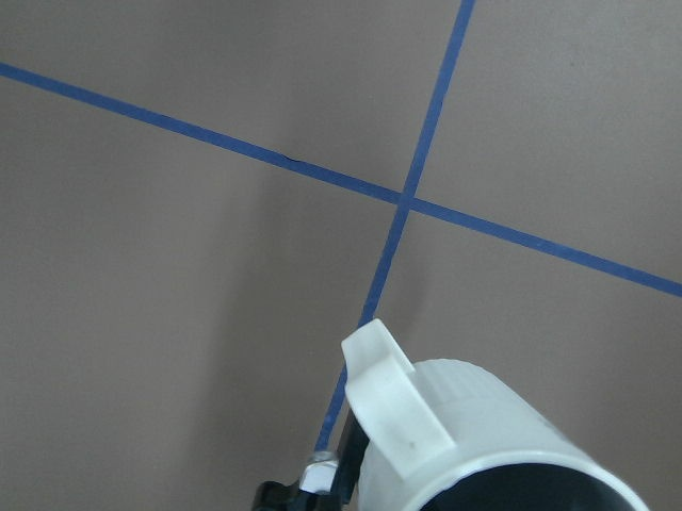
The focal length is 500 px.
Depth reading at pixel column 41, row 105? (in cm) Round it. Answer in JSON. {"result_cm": 40}
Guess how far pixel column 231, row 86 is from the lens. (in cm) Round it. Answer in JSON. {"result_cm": 39}
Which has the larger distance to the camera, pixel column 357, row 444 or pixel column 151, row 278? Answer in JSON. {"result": "pixel column 151, row 278"}
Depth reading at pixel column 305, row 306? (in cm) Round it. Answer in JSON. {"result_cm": 40}
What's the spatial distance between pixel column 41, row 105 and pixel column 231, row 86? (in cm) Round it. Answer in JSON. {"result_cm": 16}
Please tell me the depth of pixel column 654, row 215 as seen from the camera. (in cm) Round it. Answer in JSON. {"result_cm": 38}
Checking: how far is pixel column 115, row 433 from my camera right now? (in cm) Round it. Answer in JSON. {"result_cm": 41}
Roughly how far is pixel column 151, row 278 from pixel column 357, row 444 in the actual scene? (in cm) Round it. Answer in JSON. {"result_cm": 26}
